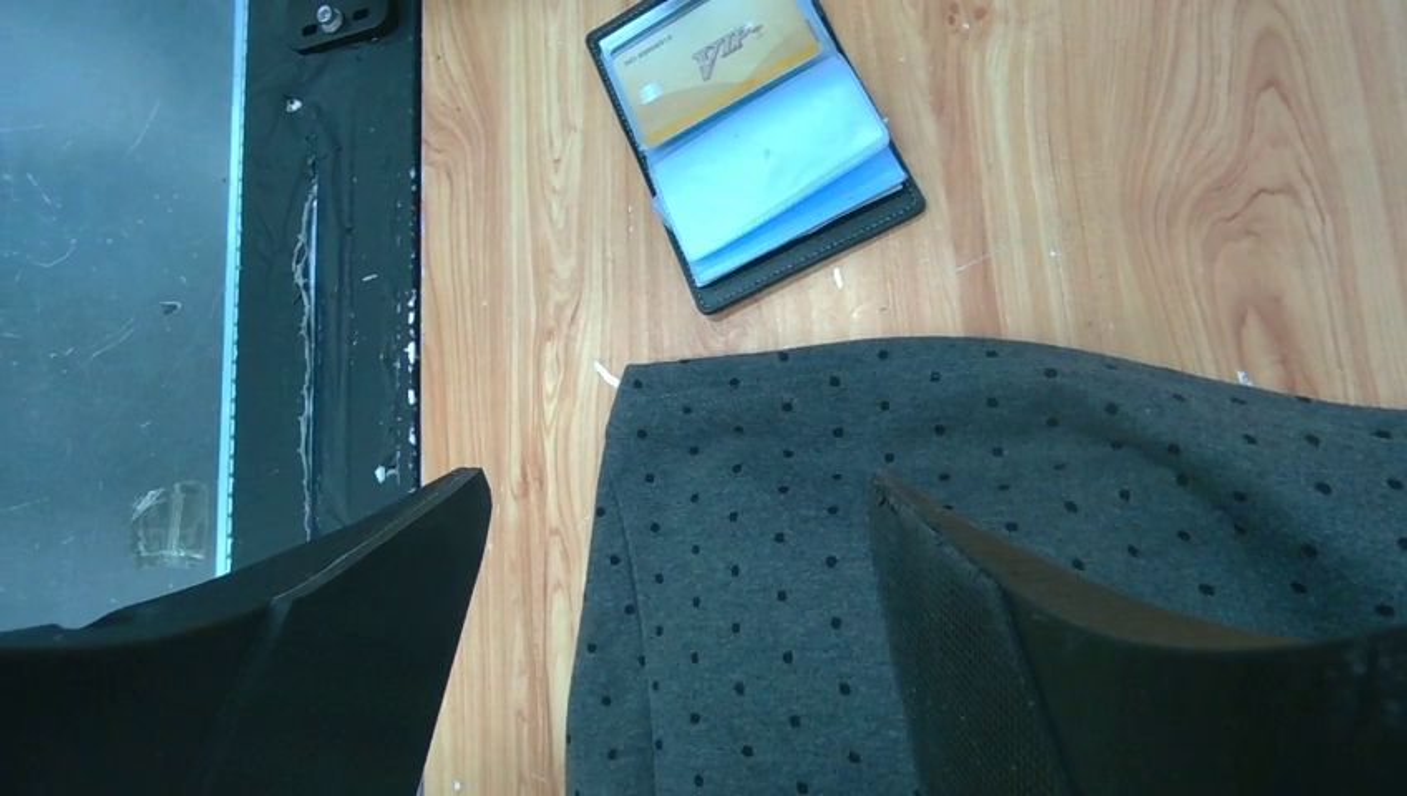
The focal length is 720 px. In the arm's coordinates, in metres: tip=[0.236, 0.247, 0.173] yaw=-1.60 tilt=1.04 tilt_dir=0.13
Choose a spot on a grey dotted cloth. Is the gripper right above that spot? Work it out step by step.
Grey dotted cloth: pixel (996, 498)
Where the gripper would land: (777, 493)
Gap right in the image ≈ 0.079 m
Gap up in the image ≈ -0.002 m
Image right, in the arm's axes = (cos(yaw), sin(yaw)) = (cos(-1.60), sin(-1.60)) = (-0.029, -1.000)
Image up, in the arm's axes = (-sin(yaw), cos(yaw)) = (1.000, -0.029)
Move = gap right * image right + gap up * image up = 0.079 * (-0.029, -1.000) + (-0.002) * (1.000, -0.029) = (-0.004, -0.079) m
Goal = tip + move = (0.236, 0.247) + (-0.004, -0.079) = (0.232, 0.168) m
Distance to move = sqrt((-0.004)^2 + (-0.079)^2) = 0.079 m
Lined up (within 0.02 m)? 0.079 >= 0.02, so no
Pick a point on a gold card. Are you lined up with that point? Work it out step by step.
Gold card: pixel (714, 67)
Where the gripper would land: (777, 493)
Gap right in the image ≈ -0.026 m
Gap up in the image ≈ 0.188 m
Image right, in the arm's axes = (cos(yaw), sin(yaw)) = (cos(-1.60), sin(-1.60)) = (-0.029, -1.000)
Image up, in the arm's axes = (-sin(yaw), cos(yaw)) = (1.000, -0.029)
Move = gap right * image right + gap up * image up = -0.026 * (-0.029, -1.000) + 0.188 * (1.000, -0.029) = (0.189, 0.021) m
Goal = tip + move = (0.236, 0.247) + (0.189, 0.021) = (0.425, 0.268) m
Distance to move = sqrt(0.189^2 + 0.021^2) = 0.190 m
Lined up (within 0.02 m)? 0.190 >= 0.02, so no
